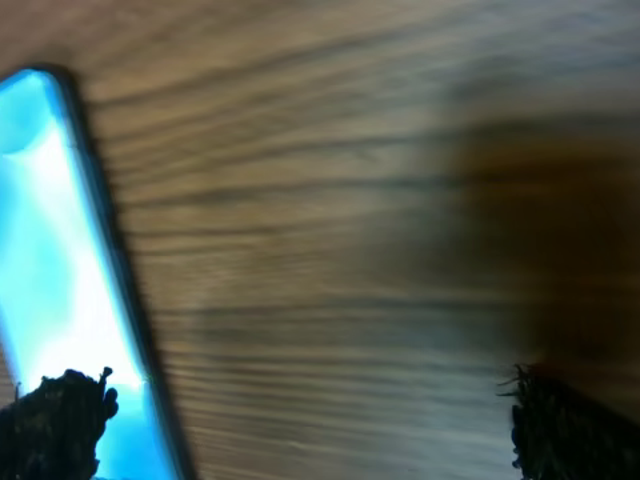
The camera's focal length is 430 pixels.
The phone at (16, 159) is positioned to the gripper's left.
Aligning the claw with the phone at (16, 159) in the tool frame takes 10.0 cm left and 3.6 cm up.
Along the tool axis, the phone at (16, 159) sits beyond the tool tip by 6.6 cm.
